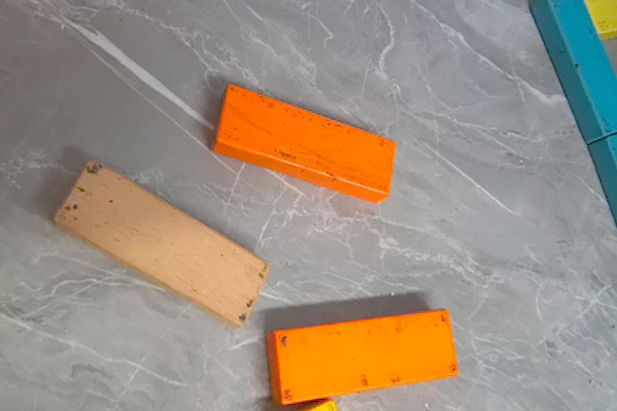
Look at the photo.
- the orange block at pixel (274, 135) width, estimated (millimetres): 31
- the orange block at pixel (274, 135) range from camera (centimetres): 27.2
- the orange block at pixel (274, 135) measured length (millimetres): 88
